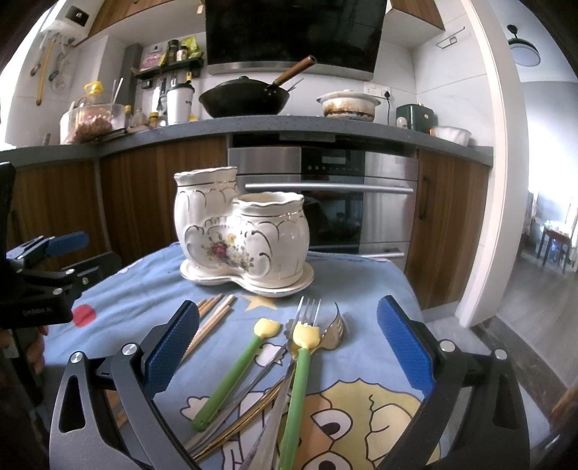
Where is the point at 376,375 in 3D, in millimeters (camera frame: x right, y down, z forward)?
(71, 111, 147)

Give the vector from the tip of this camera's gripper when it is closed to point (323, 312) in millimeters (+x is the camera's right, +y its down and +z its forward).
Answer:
(37, 45, 105)

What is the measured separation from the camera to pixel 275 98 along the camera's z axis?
68.4cm

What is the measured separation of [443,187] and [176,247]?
0.83 m

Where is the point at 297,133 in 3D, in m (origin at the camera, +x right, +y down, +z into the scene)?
(0.025, -0.315, 0.611)

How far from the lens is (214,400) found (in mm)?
126

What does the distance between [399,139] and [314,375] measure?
651mm

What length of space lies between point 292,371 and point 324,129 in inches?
21.91

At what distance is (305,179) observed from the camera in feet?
1.98

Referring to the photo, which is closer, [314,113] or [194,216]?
[194,216]

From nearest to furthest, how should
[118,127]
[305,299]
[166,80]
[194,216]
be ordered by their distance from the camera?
[194,216] → [305,299] → [118,127] → [166,80]

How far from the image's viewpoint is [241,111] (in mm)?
701

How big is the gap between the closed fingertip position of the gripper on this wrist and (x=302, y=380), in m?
0.07

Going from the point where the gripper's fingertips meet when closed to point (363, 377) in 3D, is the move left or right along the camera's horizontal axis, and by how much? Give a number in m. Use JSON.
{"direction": "right", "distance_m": 0.059}

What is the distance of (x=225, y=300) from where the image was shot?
25.2cm

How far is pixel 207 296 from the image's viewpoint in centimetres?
26.1

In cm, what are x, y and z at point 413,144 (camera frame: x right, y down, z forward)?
(39.1, -29.7, 57.4)

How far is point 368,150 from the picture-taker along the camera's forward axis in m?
0.62

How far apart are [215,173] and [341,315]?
21.1 cm

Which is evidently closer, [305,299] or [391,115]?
[305,299]

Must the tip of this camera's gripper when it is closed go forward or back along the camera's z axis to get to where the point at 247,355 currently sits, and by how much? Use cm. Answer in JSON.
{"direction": "forward", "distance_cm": 4.5}

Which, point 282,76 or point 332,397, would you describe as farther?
point 282,76

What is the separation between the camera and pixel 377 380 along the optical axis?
142 mm

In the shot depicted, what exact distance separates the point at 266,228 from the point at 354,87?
3.962 ft

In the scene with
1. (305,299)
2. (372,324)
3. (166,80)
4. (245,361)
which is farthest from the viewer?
(166,80)

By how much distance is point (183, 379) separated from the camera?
0.14m

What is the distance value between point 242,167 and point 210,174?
37.1 cm
